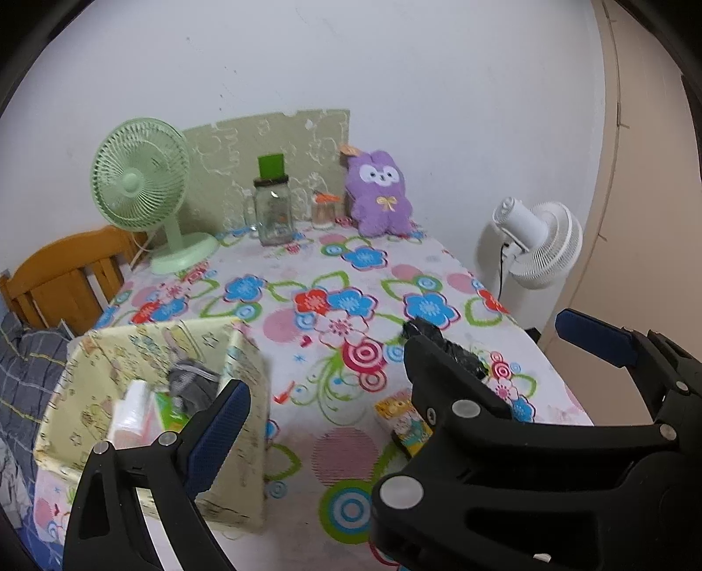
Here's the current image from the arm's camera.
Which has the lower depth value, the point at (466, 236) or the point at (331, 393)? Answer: The point at (331, 393)
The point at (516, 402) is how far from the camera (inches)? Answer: Approximately 9.5 in
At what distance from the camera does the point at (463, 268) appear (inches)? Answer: Approximately 18.3 in
